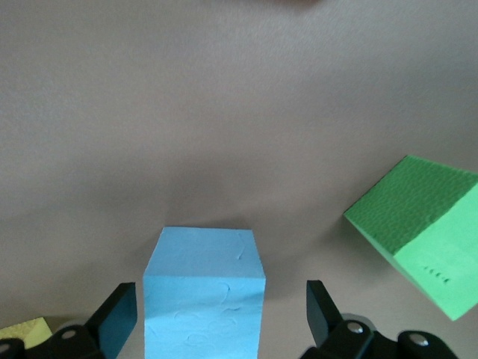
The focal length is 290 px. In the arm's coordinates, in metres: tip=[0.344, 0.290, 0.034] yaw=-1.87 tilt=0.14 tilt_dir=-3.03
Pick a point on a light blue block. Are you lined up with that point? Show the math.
Light blue block: pixel (203, 292)
Spot straight below the gripper: (221, 286)
Offset right in the picture ≈ -0.008 m
Offset up in the picture ≈ 0.010 m (measured in the arm's xy plane; from this camera angle, the point appears below the landing spot)
Picture right, in the arm's axes = (cos(yaw), sin(yaw)) = (cos(-1.87), sin(-1.87)) = (-0.295, -0.956)
Picture up, in the arm's axes = (-sin(yaw), cos(yaw)) = (0.956, -0.295)
Move = offset right × picture right + offset up × picture up = -0.008 × (-0.295, -0.956) + 0.010 × (0.956, -0.295) = (0.012, 0.005) m
New position = tip + move = (0.344, 0.290) + (0.012, 0.005) = (0.356, 0.295) m
Distance to move = √(0.012² + 0.005²) = 0.013 m
Lined up (within 0.02 m)? 0.013 < 0.02, so yes
